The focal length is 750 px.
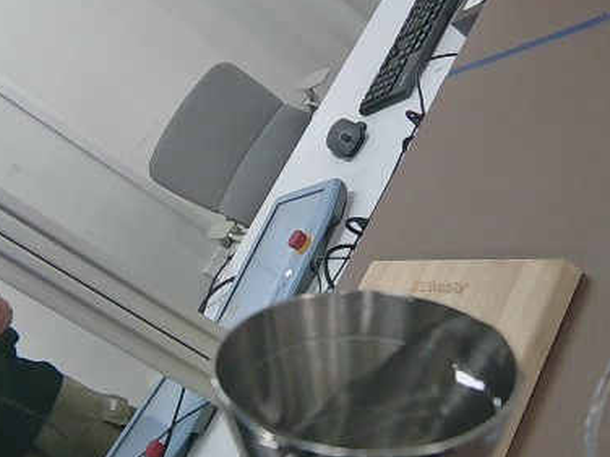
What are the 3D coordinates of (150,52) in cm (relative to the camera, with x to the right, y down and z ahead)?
(-54.3, -61.8, 263.1)

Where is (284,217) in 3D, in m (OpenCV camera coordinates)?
(-0.033, -0.017, 1.232)

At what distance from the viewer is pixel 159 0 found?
2648mm

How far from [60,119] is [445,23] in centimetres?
164.4

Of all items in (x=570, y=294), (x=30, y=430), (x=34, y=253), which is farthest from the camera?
(x=30, y=430)

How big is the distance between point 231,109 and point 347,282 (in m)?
1.623

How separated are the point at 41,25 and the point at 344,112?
152.0cm

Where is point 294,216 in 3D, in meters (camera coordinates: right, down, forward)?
(-0.017, -0.019, 1.194)

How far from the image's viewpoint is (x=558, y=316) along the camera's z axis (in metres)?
0.468

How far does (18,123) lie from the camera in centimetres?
244.5

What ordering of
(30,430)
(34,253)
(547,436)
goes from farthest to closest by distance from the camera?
(30,430) > (34,253) > (547,436)

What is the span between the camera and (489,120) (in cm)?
69.4

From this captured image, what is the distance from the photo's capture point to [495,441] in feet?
0.604

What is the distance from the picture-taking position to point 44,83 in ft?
8.132

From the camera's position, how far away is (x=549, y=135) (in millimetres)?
600

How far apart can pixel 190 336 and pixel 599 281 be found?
0.347 metres

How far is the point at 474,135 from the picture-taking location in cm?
70.1

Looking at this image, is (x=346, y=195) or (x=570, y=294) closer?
(x=570, y=294)

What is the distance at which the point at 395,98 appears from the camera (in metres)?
1.197

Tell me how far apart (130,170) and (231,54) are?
22.70 inches

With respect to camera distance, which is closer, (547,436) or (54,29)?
(547,436)

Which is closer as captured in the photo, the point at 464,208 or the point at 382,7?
the point at 464,208

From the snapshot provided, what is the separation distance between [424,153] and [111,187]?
1.958m
